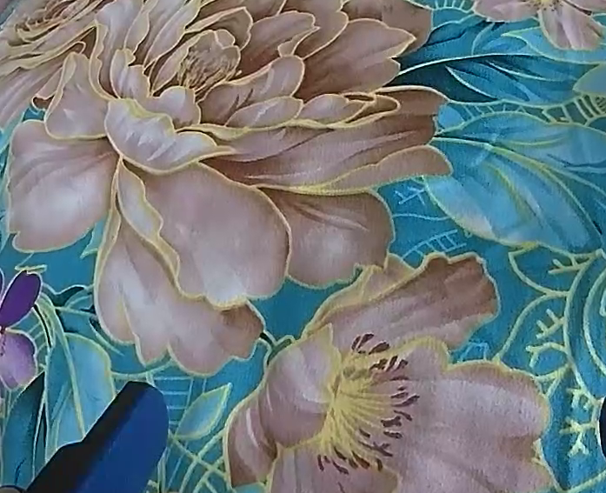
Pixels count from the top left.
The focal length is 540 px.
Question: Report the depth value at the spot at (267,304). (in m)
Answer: 0.209 m.

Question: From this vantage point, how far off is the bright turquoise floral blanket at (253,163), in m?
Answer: 0.243 m.

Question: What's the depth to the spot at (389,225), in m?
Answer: 0.204 m.

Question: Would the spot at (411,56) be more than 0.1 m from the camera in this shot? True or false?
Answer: True.

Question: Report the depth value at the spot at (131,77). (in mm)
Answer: 302 mm.

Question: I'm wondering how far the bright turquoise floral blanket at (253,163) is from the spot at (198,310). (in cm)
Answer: 7.2 cm.

